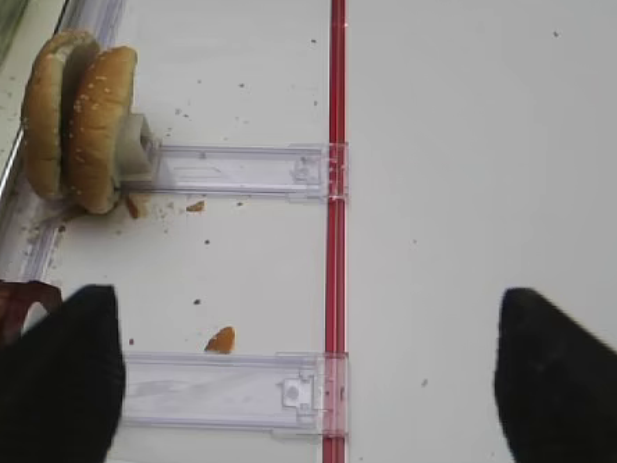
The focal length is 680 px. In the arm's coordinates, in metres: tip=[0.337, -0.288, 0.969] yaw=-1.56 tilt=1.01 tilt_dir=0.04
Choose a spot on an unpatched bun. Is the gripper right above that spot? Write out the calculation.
Unpatched bun: pixel (64, 57)
Where the gripper would land: below the image
Offset right in the image ≈ -0.128 m
Offset up in the image ≈ 0.196 m
Image right, in the arm's axes = (cos(yaw), sin(yaw)) = (cos(-1.56), sin(-1.56)) = (0.011, -1.000)
Image up, in the arm's axes = (-sin(yaw), cos(yaw)) = (1.000, 0.011)
Move = offset right * image right + offset up * image up = -0.128 * (0.011, -1.000) + 0.196 * (1.000, 0.011) = (0.195, 0.130) m
Goal = tip + move = (0.337, -0.288) + (0.195, 0.130) = (0.532, -0.158) m
Length of the move = sqrt(0.195^2 + 0.130^2) = 0.234 m
Lined up (within 0.02 m)? 0.234 >= 0.02, so no
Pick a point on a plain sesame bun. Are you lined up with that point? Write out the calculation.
Plain sesame bun: pixel (102, 109)
Where the gripper would land: below the image
Offset right in the image ≈ -0.109 m
Offset up in the image ≈ 0.173 m
Image right, in the arm's axes = (cos(yaw), sin(yaw)) = (cos(-1.56), sin(-1.56)) = (0.011, -1.000)
Image up, in the arm's axes = (-sin(yaw), cos(yaw)) = (1.000, 0.011)
Move = offset right * image right + offset up * image up = -0.109 * (0.011, -1.000) + 0.173 * (1.000, 0.011) = (0.172, 0.111) m
Goal = tip + move = (0.337, -0.288) + (0.172, 0.111) = (0.509, -0.177) m
Length of the move = sqrt(0.172^2 + 0.111^2) = 0.205 m
Lined up (within 0.02 m)? 0.205 >= 0.02, so no
